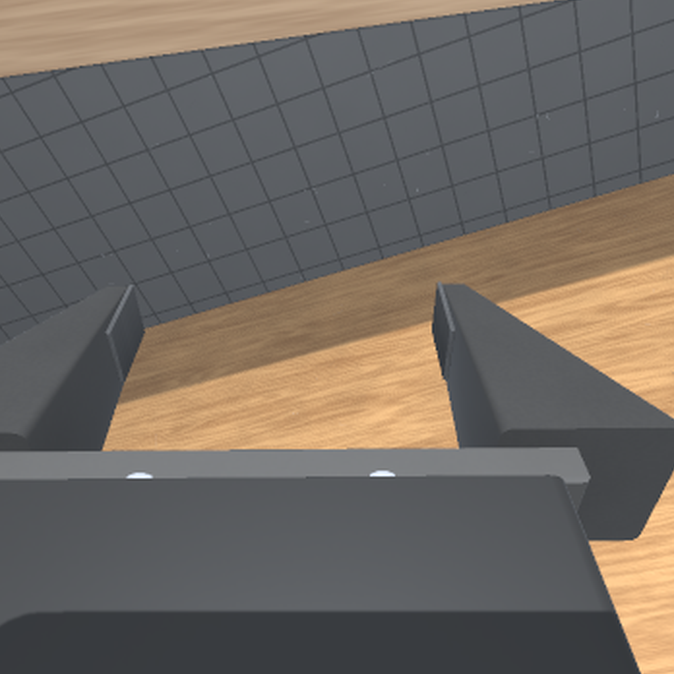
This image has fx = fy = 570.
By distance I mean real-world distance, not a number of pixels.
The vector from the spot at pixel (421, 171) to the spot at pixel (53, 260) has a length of 0.279 m.
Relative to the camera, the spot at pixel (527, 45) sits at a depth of 0.325 m.
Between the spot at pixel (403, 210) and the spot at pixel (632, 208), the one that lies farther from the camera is the spot at pixel (632, 208).
